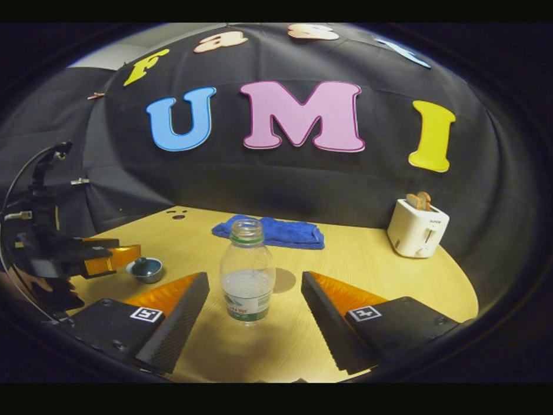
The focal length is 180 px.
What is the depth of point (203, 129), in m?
0.54
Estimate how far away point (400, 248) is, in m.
0.38
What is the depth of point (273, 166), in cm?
57.8
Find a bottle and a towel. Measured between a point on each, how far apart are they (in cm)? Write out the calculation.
Bottle: at (247, 268), depth ≈ 18.9 cm
Towel: at (286, 234), depth ≈ 56.3 cm
Offset in the image plane ≈ 11.0 cm
Depth offset = 56.3 - 18.9 = 37.4 cm
Straight-line distance = √(offset in the image plane² + depth offset²) = √(11.0² + 37.4²) = 39.0 cm
